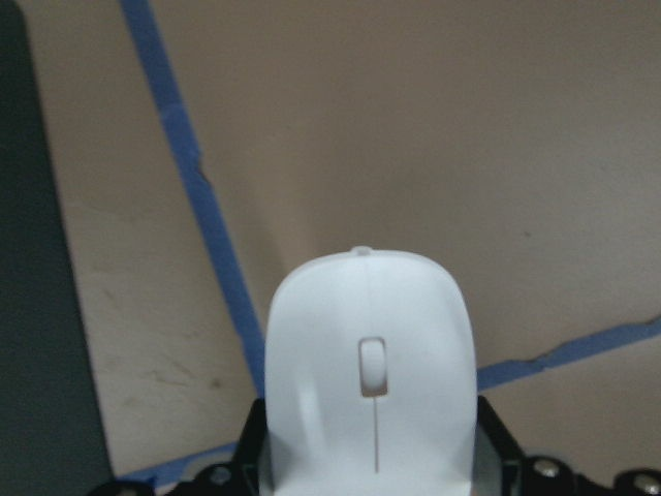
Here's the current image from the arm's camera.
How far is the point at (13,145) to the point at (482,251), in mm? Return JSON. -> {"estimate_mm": 186}
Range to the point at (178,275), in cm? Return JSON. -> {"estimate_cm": 19.1}
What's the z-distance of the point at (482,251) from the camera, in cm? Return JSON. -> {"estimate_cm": 20.1}
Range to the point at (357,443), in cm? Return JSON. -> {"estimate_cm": 12.8}
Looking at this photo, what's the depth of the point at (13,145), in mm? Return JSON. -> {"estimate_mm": 175}
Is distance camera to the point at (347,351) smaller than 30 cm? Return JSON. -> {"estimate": true}
